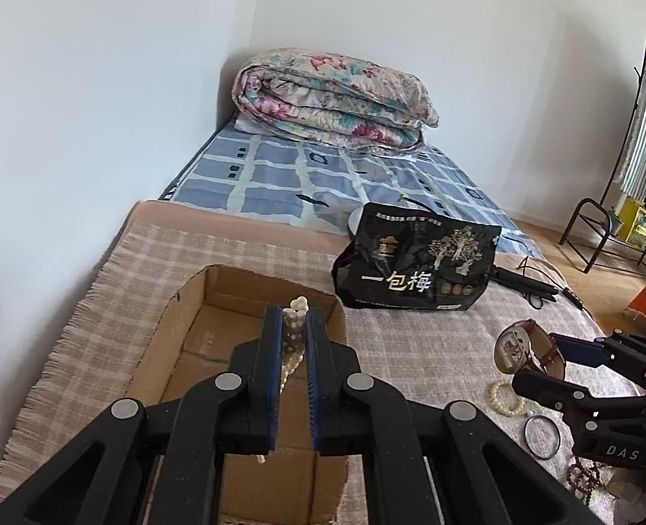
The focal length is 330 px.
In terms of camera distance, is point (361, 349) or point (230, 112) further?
point (230, 112)

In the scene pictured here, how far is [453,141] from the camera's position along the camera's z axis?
162.1cm

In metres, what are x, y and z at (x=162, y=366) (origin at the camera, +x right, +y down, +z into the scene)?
(-0.148, 0.102, 0.280)

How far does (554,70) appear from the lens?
135.4 centimetres

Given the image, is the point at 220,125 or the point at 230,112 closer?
the point at 220,125

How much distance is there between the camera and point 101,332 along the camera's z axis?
30.8cm

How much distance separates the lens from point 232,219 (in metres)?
0.563

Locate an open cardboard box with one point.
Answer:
[333, 318]

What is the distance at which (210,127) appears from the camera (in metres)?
0.955

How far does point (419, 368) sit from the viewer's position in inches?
15.52

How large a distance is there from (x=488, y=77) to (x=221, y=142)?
1.420 metres

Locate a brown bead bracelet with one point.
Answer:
(585, 478)

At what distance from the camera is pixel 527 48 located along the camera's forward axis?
51.00 inches

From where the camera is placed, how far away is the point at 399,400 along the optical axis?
7.8 centimetres

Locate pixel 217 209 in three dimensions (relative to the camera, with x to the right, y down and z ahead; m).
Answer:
(-0.202, -0.101, 0.614)

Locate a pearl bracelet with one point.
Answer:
(506,397)

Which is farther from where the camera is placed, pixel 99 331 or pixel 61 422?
pixel 99 331

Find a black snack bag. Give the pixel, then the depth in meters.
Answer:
[414, 264], 0.446 meters

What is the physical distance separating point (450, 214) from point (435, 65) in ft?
3.224

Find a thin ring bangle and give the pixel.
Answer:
(543,437)

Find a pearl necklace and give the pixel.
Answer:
[297, 318]

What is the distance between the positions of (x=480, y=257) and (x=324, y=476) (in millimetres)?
372

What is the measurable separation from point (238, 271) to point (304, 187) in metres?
0.450
